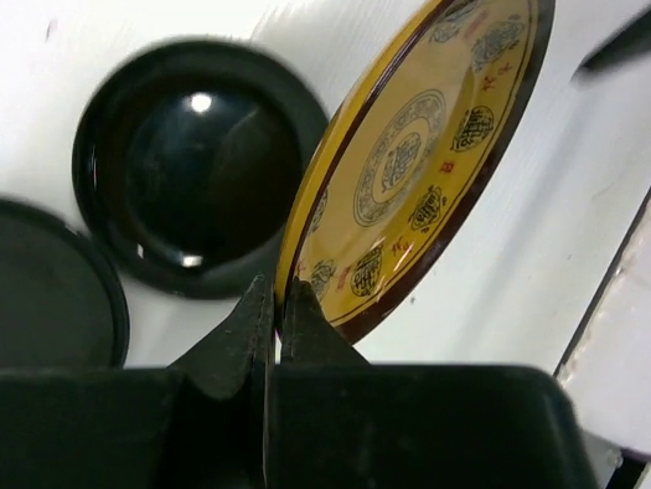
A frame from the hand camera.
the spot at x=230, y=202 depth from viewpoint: 0.287 metres
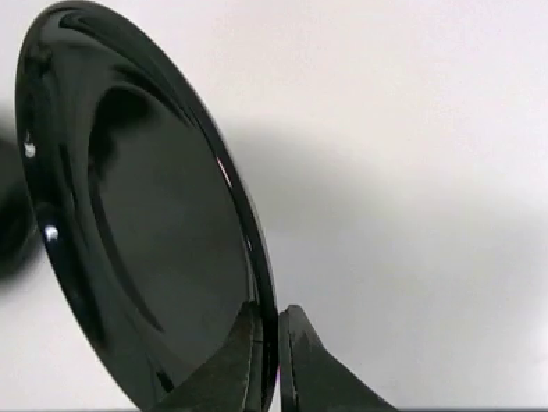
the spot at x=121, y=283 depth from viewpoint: 0.206 metres
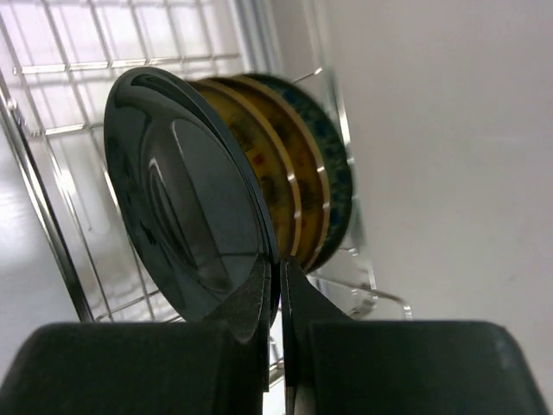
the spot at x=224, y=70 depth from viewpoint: 0.315 metres
